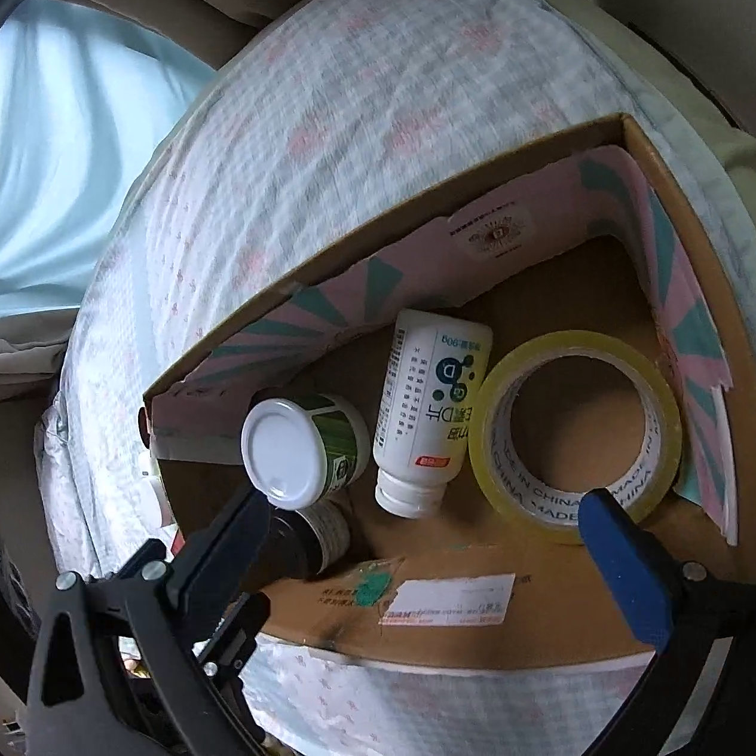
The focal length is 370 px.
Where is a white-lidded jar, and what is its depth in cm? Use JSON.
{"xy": [296, 452], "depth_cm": 19.8}
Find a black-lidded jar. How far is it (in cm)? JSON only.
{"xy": [326, 529], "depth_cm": 22.8}
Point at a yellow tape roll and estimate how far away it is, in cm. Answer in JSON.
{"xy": [577, 434], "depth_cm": 17.7}
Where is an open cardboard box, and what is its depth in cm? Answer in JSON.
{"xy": [421, 625], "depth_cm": 14.3}
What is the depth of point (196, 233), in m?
0.330
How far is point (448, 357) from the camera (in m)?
0.162
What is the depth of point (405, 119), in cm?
20.9
